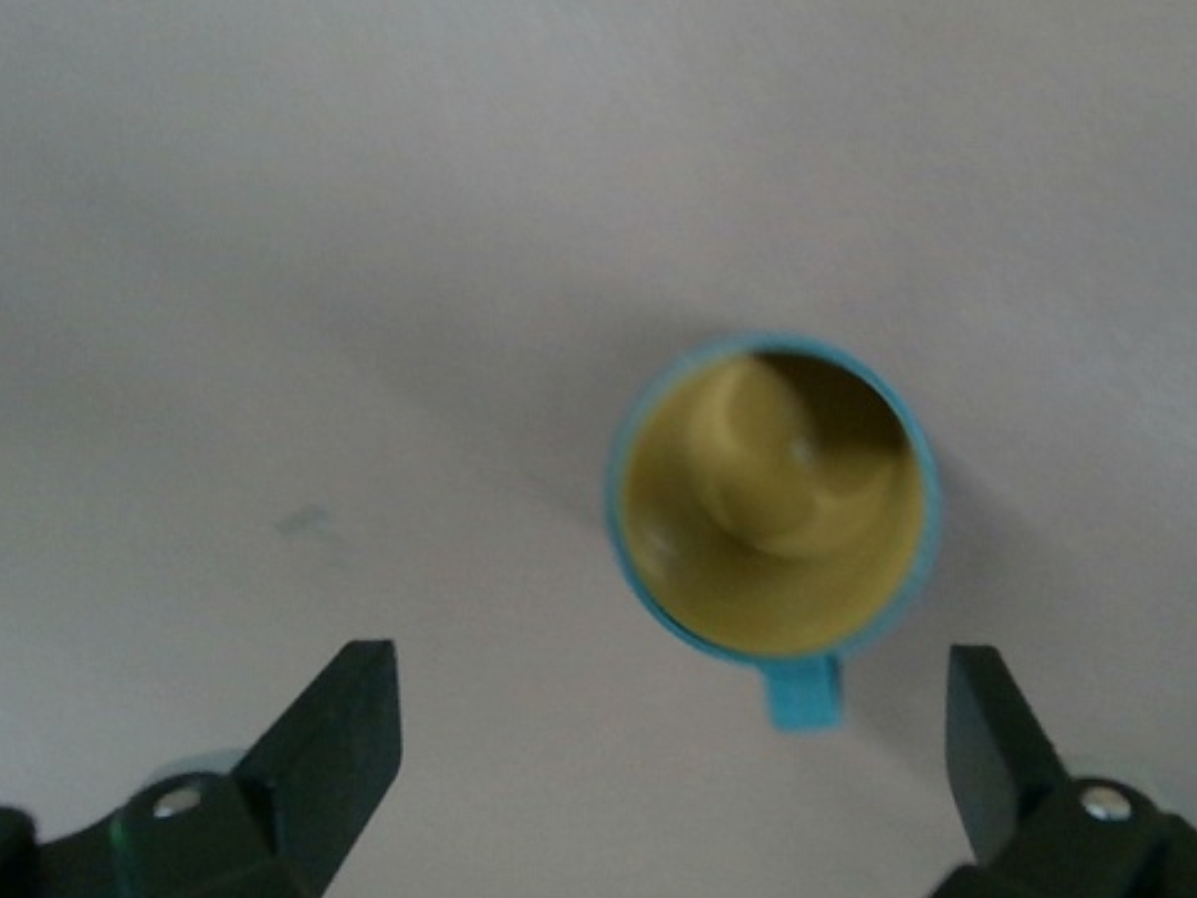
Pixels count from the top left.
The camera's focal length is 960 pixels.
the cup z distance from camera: 13.1 inches
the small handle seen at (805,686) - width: 0.7 inches
